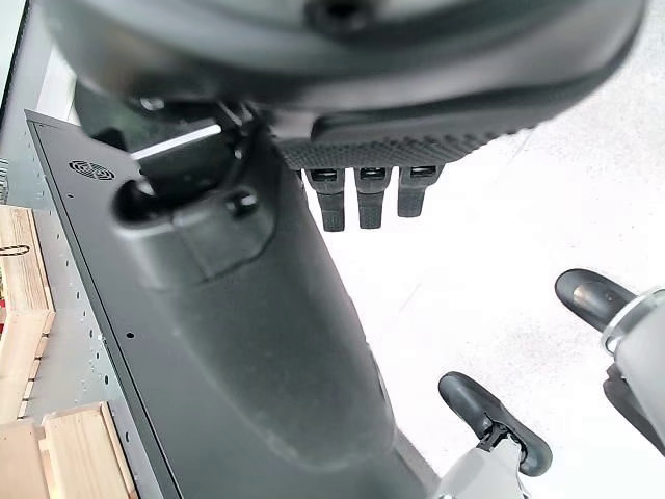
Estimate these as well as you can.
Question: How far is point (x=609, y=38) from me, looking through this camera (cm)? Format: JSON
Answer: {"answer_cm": 4.5}

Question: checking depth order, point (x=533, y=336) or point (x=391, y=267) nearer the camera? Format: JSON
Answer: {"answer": "point (x=533, y=336)"}

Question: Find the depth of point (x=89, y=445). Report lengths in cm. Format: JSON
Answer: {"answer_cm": 37.4}

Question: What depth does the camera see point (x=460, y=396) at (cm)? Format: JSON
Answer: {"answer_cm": 55.0}

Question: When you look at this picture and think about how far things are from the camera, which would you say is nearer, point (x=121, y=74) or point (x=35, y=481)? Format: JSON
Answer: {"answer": "point (x=121, y=74)"}

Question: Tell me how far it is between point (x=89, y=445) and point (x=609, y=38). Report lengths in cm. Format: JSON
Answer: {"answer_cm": 53.3}

